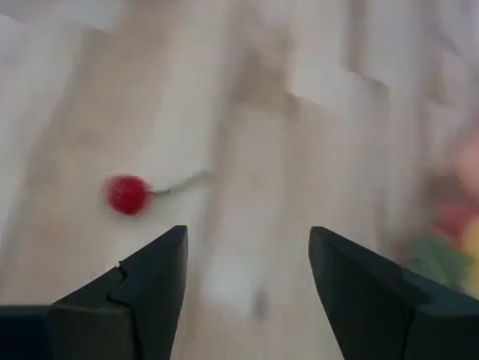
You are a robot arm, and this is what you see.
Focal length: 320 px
The distance between the camera and the red cherry near column 128, row 190 comes out to 17.8 cm.
The estimated width of the red cherry near column 128, row 190 is 2.5 cm.
